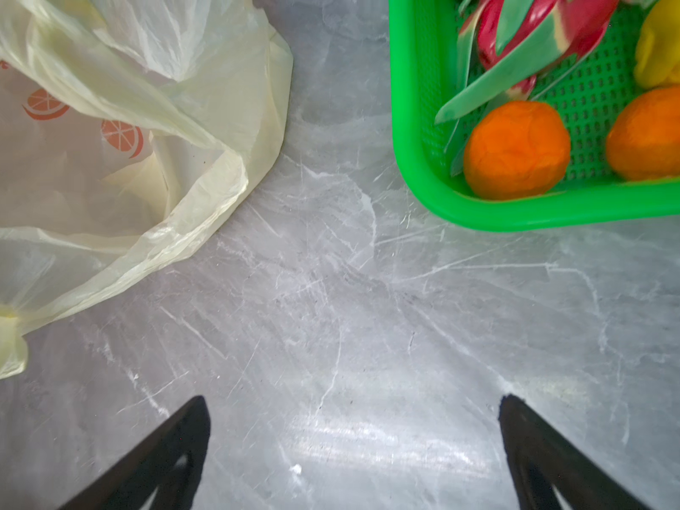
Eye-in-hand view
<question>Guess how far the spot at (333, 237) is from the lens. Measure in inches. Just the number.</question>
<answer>12.1</answer>
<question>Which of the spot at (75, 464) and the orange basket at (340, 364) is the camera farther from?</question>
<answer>no orange basket visible</answer>
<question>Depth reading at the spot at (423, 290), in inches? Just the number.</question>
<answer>10.4</answer>
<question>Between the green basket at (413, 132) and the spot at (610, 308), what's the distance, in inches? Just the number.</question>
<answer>7.8</answer>
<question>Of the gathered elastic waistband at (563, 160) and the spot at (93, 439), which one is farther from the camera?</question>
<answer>can't see any gathered elastic waistband</answer>
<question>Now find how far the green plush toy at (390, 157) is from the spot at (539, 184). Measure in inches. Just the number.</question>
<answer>not found</answer>
